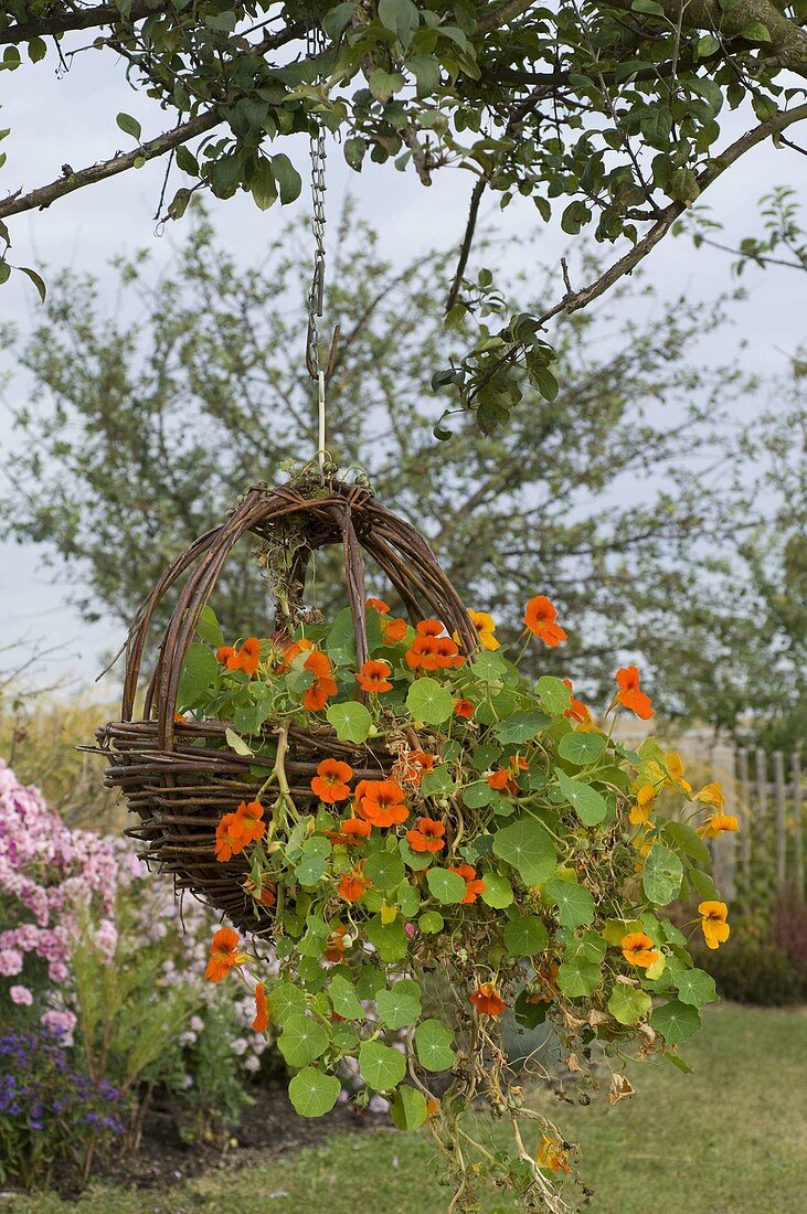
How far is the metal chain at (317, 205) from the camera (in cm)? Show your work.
Edge pixels: (317, 29), (315, 381)
Actual size ≈ 34.7 cm
Size in pixels = √((317 - 315)² + (381 - 29)²) = 352 px
Focal length ≈ 2760 px
Depth = focal length × actual size / size in pixels = 2760 × 34.7 / 352 = 272.1 cm
